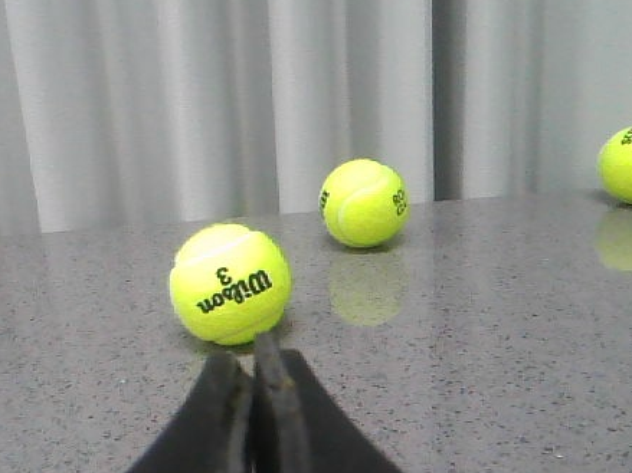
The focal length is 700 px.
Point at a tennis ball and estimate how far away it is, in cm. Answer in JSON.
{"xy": [231, 272], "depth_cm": 37.2}
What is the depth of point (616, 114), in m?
0.659
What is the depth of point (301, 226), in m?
0.632
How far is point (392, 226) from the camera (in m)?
0.531
